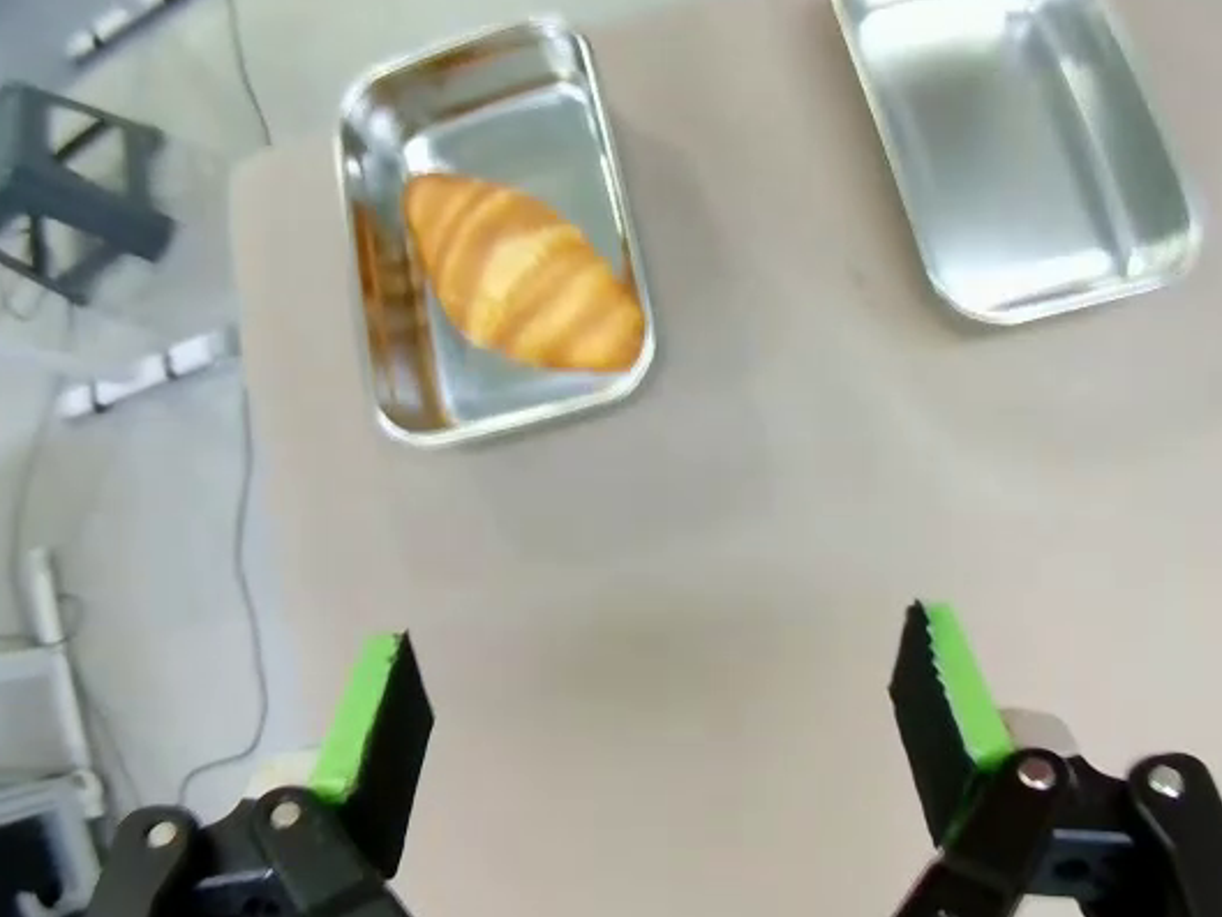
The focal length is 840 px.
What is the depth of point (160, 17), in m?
1.670
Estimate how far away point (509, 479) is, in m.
0.391
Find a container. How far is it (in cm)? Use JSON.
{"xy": [546, 118], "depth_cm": 39.7}
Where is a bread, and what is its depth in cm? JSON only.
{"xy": [527, 271], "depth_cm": 34.9}
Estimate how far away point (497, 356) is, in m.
0.397
